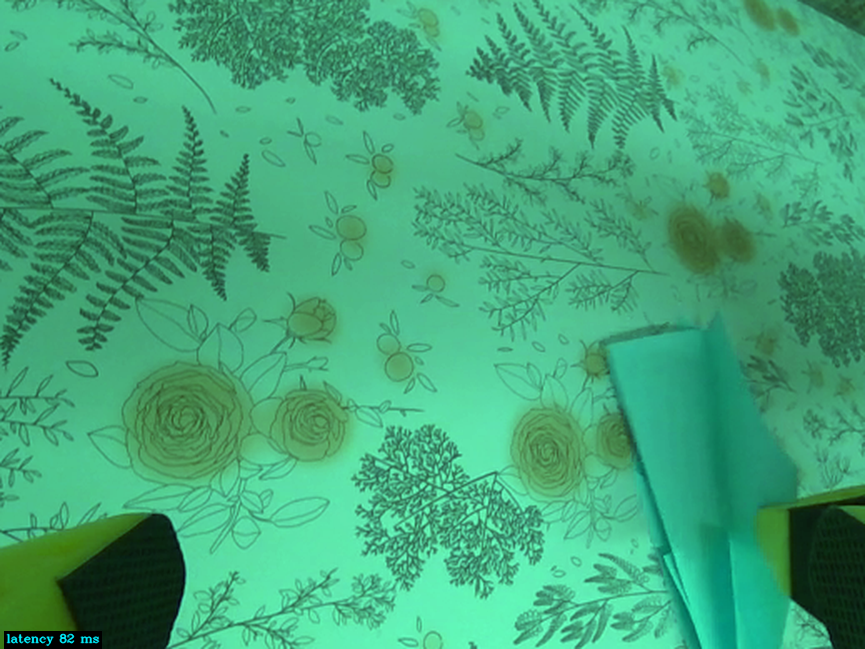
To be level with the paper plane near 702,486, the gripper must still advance 0.18 meters.
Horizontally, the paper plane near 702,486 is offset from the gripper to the right.
